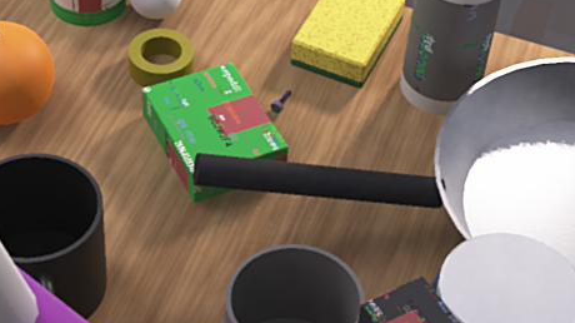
Prompt: How far is the box at x=209, y=123 from the mug at x=48, y=223? Give it in centimeters. A rough figure will do. Tell me briefly.
Response: Straight line: 14 centimetres.

Prompt: Is distance camera to the spot at pixel x=354, y=307 smaller than 60 centimetres?
Response: No

Prompt: What depth would a depth sensor at the camera report for the spot at pixel x=335, y=44? Give it in centimeters. A rough figure will do. Tell me briefly.
Response: 104 centimetres or so.

Prompt: How far is the bottle at x=456, y=1 to the spot at pixel x=73, y=291? Give it in centimeters. A rough figure will do. Tell me briefly.
Response: Approximately 33 centimetres.

Prompt: The spot at pixel x=539, y=39 nearer to the lens than the mug at x=48, y=223?
Response: No

Prompt: Please estimate how far the spot at pixel x=358, y=219 lies from the spot at pixel x=530, y=159. Give it in centimeters. A rough figure will do. Tell me briefly.
Response: Around 14 centimetres, point to point.

Prompt: The spot at pixel x=530, y=159 — depth? Give it in centimeters. A rough figure will do. Tell me briefly.
Response: Maybe 100 centimetres.

Prompt: Please report the distance between the lens and the bottle at x=456, y=1. Give it in centimeters. A rough figure will do. Tell me briefly.
Response: It's roughly 95 centimetres from the lens.

